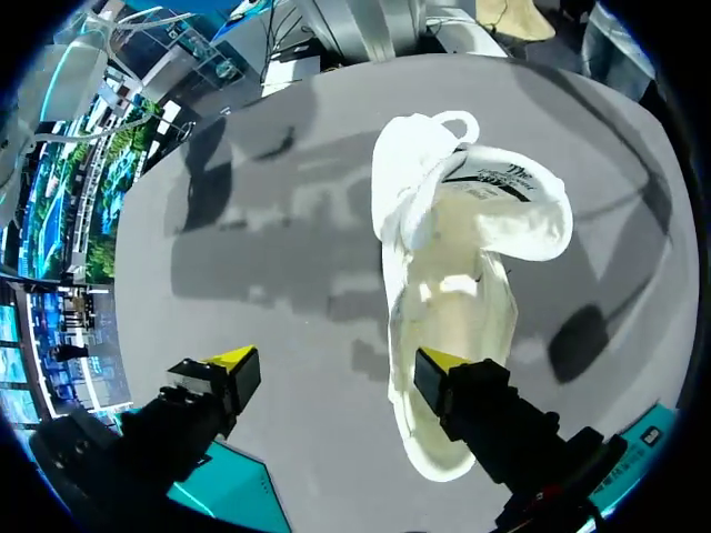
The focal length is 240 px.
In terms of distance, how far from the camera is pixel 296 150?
0.272m

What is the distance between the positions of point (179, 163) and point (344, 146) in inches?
14.95

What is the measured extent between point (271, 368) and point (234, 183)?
259 mm

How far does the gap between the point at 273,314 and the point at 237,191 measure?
0.182 meters

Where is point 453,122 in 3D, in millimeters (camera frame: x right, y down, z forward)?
(121, -165, 214)

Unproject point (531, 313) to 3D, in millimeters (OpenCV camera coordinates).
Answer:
(184, 48, 179)

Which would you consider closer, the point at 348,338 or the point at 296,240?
the point at 348,338

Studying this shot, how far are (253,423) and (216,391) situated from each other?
294 mm

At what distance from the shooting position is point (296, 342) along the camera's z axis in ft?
0.830

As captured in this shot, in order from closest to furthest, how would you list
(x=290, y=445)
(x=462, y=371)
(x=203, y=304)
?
(x=462, y=371) < (x=290, y=445) < (x=203, y=304)

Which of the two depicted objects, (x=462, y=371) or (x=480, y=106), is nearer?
(x=462, y=371)

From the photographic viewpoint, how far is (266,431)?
0.259 m

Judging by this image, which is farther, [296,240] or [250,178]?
[250,178]

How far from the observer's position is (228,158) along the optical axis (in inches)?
12.30

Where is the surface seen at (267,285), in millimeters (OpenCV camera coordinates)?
(-97, 24, 269)

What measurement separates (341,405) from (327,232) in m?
0.194

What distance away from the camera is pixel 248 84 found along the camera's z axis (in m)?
1.462

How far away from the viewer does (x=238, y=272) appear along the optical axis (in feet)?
0.934

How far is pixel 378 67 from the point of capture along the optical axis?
24.7cm

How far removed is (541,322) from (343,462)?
0.284 m

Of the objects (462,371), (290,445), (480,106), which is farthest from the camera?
(290,445)

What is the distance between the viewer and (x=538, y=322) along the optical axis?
0.576 feet

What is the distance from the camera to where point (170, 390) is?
2.09 inches
